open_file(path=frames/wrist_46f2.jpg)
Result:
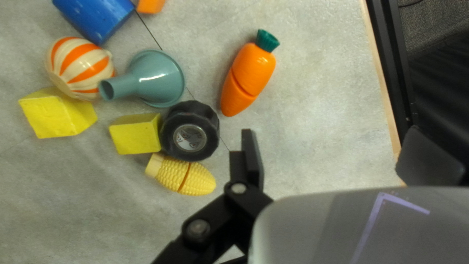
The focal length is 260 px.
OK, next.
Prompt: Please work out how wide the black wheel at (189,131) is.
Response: About 5.4 centimeters.

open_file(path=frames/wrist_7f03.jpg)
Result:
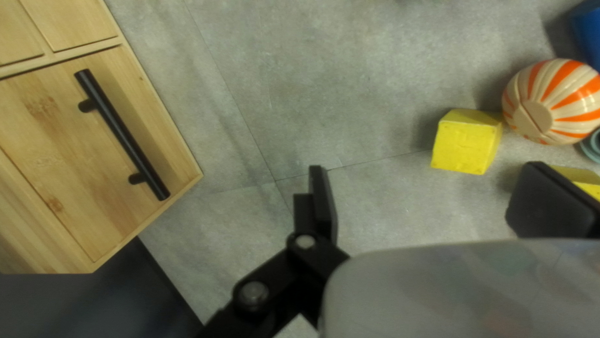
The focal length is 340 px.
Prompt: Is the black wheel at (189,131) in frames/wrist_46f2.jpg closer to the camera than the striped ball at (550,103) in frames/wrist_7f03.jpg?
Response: No.

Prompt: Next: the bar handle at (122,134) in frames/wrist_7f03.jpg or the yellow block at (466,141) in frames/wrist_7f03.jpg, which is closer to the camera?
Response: The yellow block.

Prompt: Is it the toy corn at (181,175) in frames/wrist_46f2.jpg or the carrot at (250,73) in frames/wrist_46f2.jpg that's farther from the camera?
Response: The toy corn.

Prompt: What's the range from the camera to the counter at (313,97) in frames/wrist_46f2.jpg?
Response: About 26.1 centimeters.

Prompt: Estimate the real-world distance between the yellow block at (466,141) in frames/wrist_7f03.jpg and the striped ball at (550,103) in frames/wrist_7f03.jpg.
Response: About 5.6 centimeters.

